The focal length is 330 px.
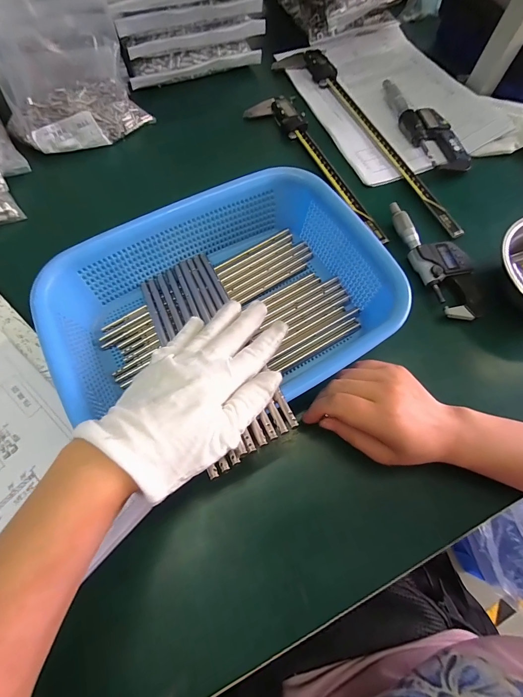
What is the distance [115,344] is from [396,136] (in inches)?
17.32

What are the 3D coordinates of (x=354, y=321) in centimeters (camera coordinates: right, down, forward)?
(9.5, -2.7, 33.8)

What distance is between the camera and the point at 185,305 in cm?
31.5

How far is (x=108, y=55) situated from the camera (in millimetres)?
377

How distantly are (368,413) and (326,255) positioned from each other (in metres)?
0.19

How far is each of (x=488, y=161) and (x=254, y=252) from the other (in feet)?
1.13

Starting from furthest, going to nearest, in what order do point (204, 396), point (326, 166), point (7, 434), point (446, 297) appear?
point (326, 166) → point (446, 297) → point (7, 434) → point (204, 396)

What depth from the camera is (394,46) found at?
1.657ft

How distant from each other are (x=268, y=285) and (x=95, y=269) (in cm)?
16.9

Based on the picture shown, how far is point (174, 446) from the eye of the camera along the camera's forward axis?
18.4 centimetres

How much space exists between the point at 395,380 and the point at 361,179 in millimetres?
286

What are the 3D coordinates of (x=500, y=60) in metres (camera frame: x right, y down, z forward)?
(0.306, -0.369, 0.423)

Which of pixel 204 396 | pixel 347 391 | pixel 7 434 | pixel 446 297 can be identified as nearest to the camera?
pixel 204 396

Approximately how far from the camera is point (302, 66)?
48.6 cm

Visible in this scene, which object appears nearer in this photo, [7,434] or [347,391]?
[347,391]

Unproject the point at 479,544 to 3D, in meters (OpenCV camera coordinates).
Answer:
(0.345, 0.311, 0.523)

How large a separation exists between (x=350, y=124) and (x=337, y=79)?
9.8 centimetres

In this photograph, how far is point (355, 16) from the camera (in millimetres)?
481

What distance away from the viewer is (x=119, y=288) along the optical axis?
341mm

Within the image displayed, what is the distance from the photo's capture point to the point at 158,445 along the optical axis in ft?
0.59

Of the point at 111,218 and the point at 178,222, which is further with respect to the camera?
the point at 111,218

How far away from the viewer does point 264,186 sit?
1.085 feet

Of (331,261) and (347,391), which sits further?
(331,261)
